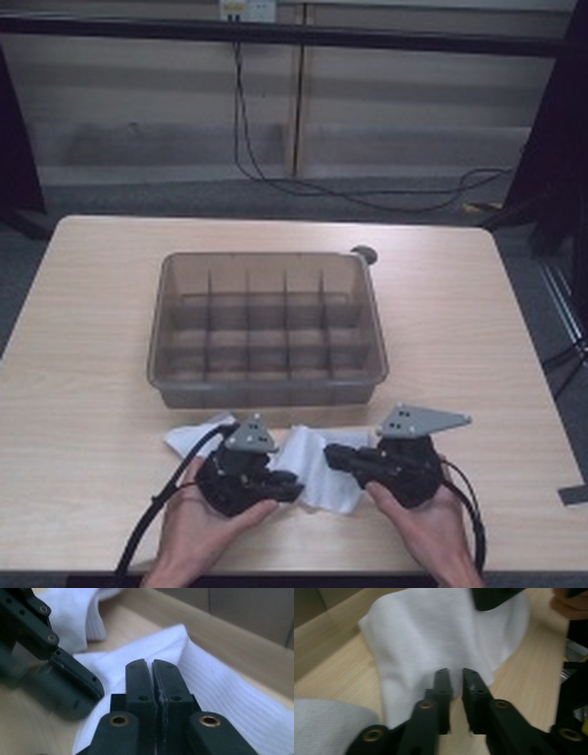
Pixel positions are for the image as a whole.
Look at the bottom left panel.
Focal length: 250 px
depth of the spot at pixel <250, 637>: 0.18 m
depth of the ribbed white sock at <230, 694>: 0.14 m
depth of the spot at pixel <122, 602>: 0.23 m
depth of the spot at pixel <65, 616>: 0.18 m
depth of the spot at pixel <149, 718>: 0.08 m
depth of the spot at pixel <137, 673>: 0.09 m
